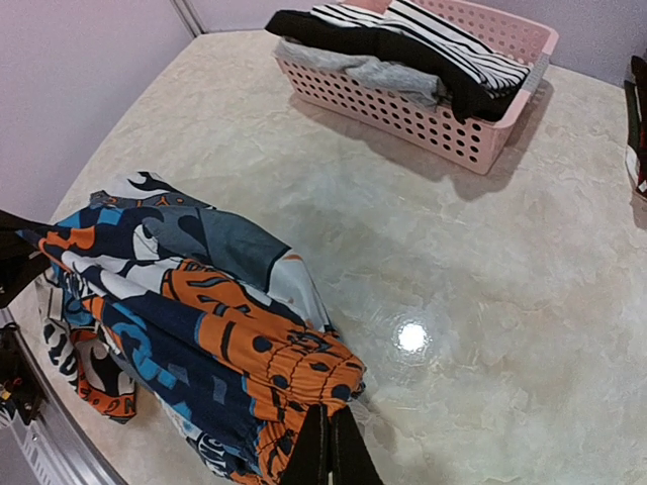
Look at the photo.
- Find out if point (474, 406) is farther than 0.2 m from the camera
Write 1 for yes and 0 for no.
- 1
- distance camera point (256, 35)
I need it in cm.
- Approx. 57.5 cm.
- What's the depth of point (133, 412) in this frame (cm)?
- Approx. 29.5 cm.
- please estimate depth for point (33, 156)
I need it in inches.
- Approx. 18.6 in.
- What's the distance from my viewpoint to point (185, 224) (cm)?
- Approx. 20.4 cm.
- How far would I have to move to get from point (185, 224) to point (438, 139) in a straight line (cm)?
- Approx. 24.8 cm.
